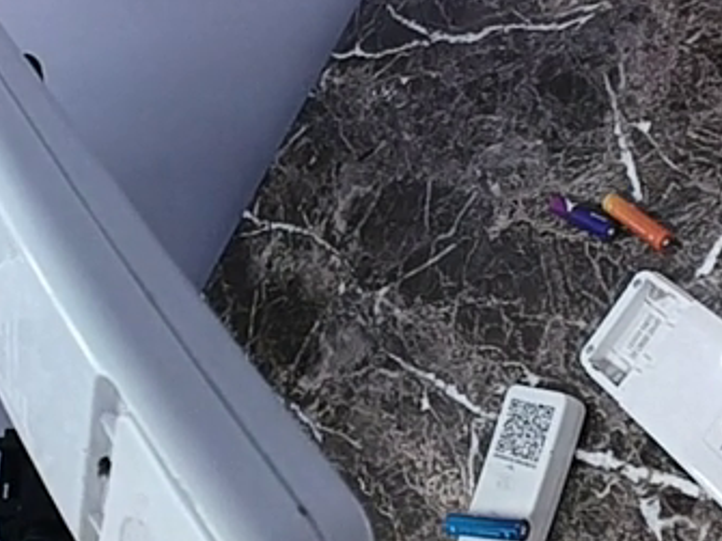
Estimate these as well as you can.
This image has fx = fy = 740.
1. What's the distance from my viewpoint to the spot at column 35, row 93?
101mm
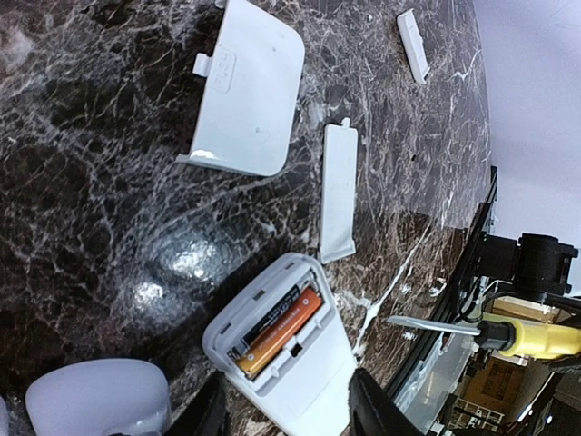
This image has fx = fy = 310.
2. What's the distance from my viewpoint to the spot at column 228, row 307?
104mm
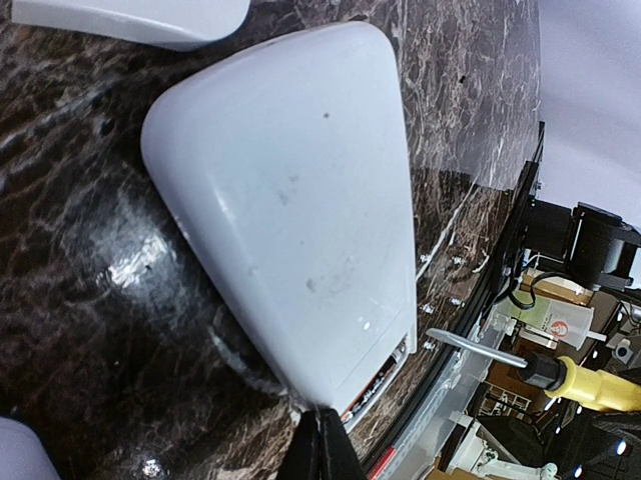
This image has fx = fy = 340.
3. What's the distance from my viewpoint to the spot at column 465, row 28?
133mm
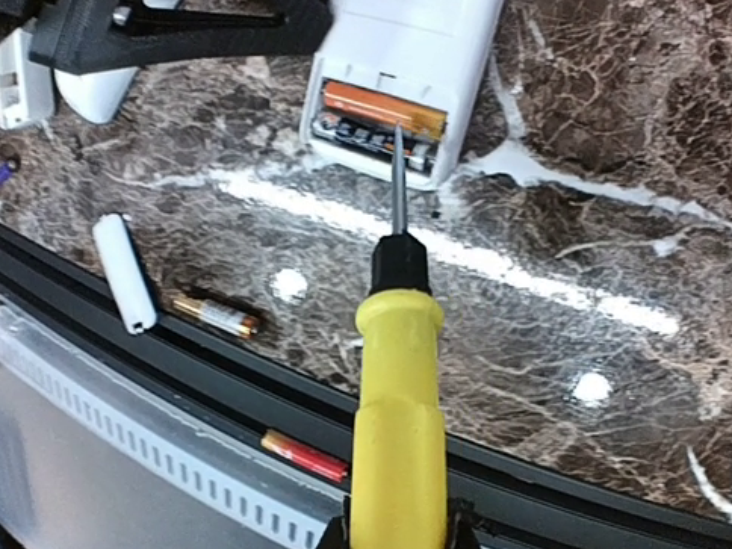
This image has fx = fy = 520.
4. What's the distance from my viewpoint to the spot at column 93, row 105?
207mm
